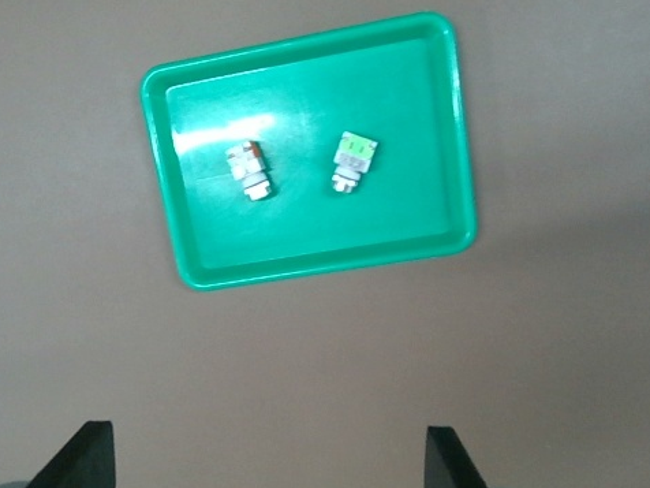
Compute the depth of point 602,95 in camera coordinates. 577 millimetres
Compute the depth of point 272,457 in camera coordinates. 668 millimetres
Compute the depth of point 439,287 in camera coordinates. 621 millimetres
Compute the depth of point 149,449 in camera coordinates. 673 millimetres
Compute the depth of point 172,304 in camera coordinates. 636 millimetres
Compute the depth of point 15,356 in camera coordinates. 656 millimetres
